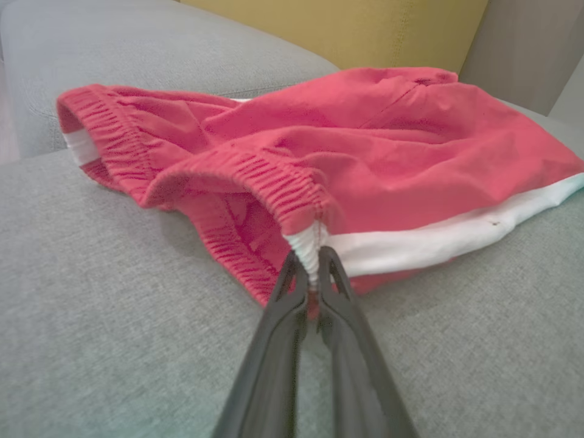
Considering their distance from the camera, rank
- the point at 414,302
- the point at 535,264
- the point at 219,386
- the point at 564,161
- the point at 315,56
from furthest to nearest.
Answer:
the point at 315,56 > the point at 564,161 > the point at 535,264 > the point at 414,302 > the point at 219,386

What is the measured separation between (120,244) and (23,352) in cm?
5.5

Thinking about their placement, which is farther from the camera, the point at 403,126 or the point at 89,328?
the point at 403,126

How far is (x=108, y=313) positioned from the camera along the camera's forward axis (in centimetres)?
11.4

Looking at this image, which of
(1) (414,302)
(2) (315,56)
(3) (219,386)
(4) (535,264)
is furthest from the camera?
(2) (315,56)

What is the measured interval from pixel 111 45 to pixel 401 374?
0.605m

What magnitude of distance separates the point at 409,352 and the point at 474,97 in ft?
0.780

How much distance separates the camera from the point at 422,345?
0.111 m

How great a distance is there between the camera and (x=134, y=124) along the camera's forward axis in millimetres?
147

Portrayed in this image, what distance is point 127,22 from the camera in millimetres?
610

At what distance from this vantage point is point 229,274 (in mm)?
131

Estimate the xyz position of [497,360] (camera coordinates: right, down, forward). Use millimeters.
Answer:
(81, 56, 108)

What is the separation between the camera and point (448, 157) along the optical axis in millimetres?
192

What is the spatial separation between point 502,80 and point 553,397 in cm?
81.3

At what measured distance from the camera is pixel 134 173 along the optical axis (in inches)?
5.51

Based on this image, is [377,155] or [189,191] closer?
[189,191]

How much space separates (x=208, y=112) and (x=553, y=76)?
0.840 m

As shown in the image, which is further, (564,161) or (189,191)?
(564,161)

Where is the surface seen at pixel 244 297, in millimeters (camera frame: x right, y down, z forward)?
(-19, 32, 122)

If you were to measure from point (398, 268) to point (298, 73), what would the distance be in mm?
502

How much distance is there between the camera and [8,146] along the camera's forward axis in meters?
0.923

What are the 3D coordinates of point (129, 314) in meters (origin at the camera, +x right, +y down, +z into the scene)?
(-0.061, 0.036, 0.114)

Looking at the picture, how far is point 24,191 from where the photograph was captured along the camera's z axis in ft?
0.583
